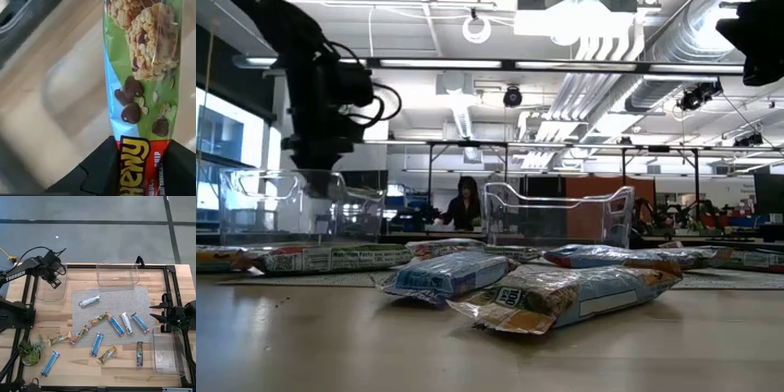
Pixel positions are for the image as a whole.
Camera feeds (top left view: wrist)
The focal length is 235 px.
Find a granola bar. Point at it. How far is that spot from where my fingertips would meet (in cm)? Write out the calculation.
Where the fingertips would meet: at (143, 149), depth ≈ 11.0 cm
Granola bar: at (142, 63), depth ≈ 8.1 cm
Ahead = object depth - fingertip depth = 8.1 - 11.0 = -2.9 cm
Right of the fingertips ≈ -0.3 cm
Down from the fingertips ≈ -3.5 cm
Total distance = √(ahead² + right² + down²) = √((-2.9)² + (-0.3)² + (-3.5)²) = 4.6 cm
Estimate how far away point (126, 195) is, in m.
0.089
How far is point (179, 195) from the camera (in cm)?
7.9
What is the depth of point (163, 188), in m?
0.092
